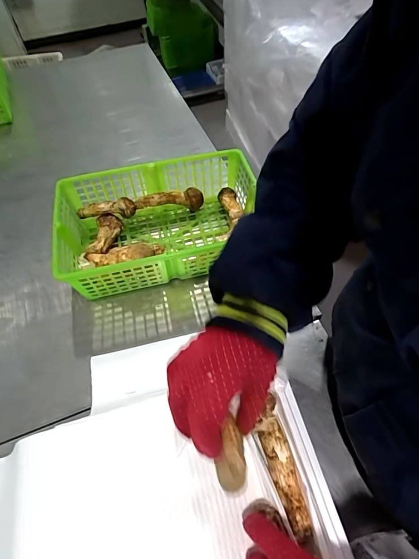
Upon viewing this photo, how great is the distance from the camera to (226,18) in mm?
1308

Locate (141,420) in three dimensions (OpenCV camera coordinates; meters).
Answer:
(-0.074, 0.154, 0.374)

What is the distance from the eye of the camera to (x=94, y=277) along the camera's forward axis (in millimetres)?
517

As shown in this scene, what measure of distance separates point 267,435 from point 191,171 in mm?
468

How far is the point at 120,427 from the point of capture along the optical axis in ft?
1.21

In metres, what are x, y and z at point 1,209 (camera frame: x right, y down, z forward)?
(-0.431, -0.145, 0.690)

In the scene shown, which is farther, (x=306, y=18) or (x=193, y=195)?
(x=306, y=18)

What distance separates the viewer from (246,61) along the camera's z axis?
1.17m

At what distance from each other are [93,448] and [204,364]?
17.5cm

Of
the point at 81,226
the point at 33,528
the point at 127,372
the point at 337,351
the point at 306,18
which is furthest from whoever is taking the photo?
the point at 306,18

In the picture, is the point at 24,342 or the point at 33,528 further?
the point at 24,342

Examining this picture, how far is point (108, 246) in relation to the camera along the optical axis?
2.011 feet

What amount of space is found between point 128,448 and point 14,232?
20.03 inches

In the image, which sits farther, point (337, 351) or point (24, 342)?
point (24, 342)

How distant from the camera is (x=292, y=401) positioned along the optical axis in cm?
37.7

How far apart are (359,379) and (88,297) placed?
42.4cm

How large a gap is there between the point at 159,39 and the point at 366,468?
2.04 metres

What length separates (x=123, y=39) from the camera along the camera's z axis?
2.09m

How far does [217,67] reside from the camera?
1.87 metres

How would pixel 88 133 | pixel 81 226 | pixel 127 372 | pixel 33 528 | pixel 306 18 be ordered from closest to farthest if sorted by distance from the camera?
1. pixel 33 528
2. pixel 127 372
3. pixel 81 226
4. pixel 88 133
5. pixel 306 18

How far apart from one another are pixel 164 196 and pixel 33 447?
1.449 ft

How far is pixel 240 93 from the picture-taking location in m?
1.41

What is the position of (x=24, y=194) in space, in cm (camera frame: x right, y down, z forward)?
(-39.4, -18.1, 70.9)
